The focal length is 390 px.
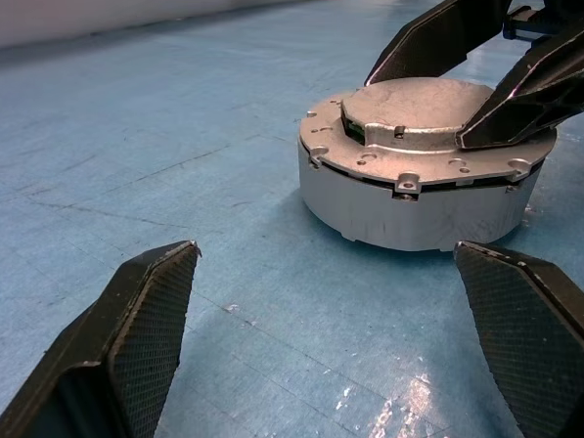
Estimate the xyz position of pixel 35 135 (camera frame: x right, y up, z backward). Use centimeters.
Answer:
(-17.3, 5.7, -26.1)

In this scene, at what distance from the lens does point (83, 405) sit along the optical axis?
0.059 m

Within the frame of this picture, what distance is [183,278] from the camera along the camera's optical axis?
0.315ft

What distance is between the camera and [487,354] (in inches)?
3.42

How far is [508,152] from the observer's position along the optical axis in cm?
12.2

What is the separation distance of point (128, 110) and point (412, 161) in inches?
9.62

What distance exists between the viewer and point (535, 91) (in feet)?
0.368

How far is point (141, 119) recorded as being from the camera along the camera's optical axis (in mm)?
277

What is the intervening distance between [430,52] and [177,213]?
5.24 inches

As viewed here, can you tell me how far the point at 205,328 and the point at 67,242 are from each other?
0.080 metres

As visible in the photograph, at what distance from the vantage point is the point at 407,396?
100 millimetres

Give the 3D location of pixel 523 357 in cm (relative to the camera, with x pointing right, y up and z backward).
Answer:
(4.4, -2.6, -7.2)

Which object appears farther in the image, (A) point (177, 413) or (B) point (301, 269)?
(B) point (301, 269)

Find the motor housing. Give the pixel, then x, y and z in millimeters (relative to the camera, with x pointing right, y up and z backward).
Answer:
(411, 195), at (37, 7, -121)

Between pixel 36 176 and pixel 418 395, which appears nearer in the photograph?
pixel 418 395

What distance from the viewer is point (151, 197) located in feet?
0.610

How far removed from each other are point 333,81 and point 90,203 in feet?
0.758

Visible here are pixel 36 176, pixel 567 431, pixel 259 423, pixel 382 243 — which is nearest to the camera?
pixel 567 431
